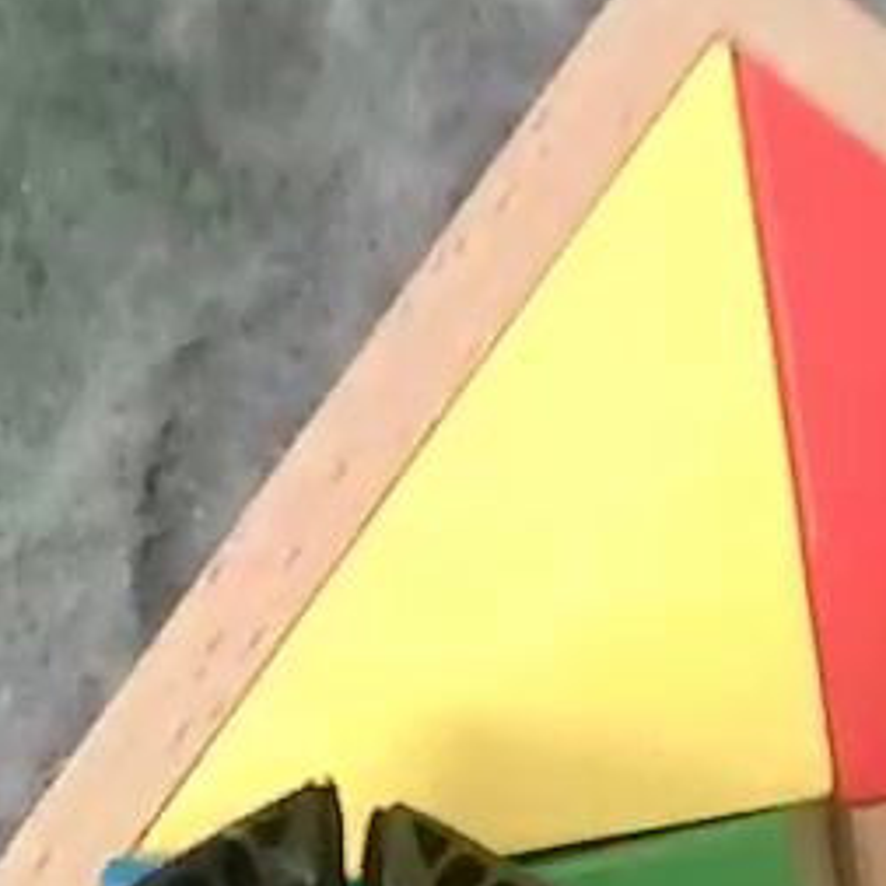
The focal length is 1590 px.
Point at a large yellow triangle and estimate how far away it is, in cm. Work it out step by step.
Position in the image: (555, 649)
Edge pixels: (427, 445), (823, 728)
Size in the image = sqrt((823 - 427)^2 + (728 - 445)^2) = 487 px
Real size ≈ 4.5 cm
Distance = focal length * real size / size in the image = 1590 * 4.5 / 487 = 14.7 cm
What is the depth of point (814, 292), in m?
0.145
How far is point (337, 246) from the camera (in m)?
0.153
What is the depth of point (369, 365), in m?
0.144
